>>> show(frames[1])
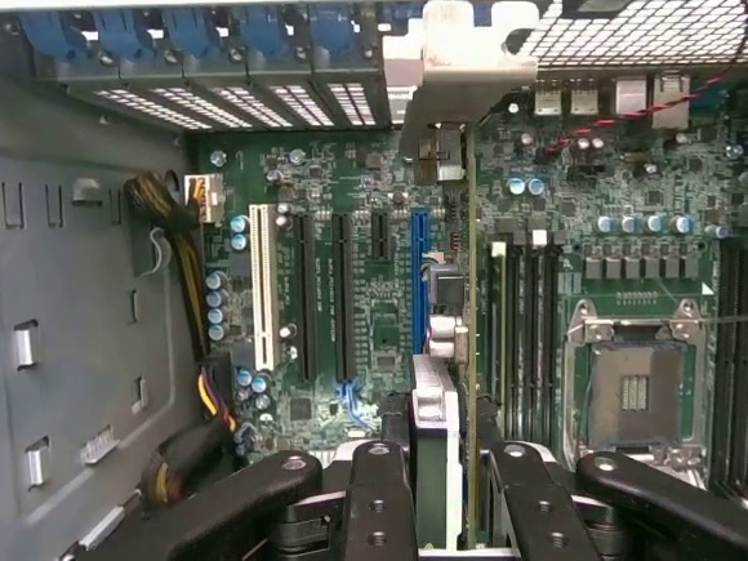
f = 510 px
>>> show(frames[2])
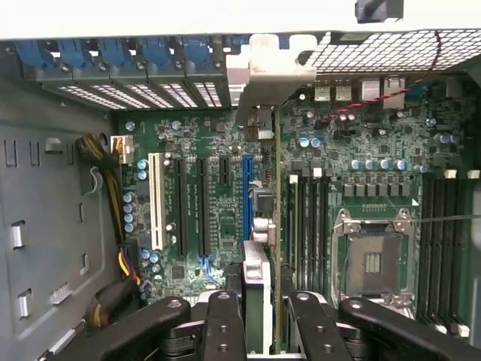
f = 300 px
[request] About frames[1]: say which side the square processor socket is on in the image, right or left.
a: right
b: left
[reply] a: right
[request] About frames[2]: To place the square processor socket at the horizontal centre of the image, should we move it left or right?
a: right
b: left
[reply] b: left
